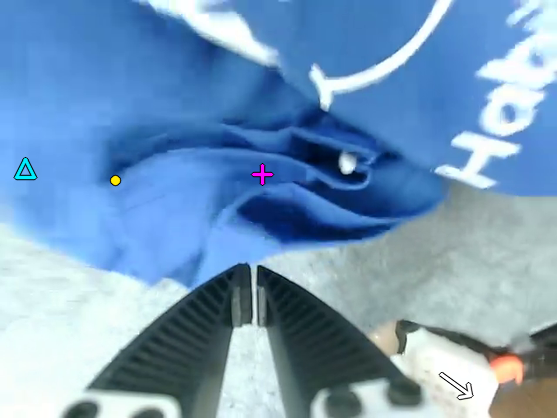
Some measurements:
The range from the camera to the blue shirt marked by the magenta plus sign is 0.16 metres.
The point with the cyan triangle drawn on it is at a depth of 0.14 metres.
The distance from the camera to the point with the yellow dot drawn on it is 0.15 metres.
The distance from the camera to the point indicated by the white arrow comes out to 0.23 metres.
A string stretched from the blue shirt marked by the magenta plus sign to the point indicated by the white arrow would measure 0.18 metres.
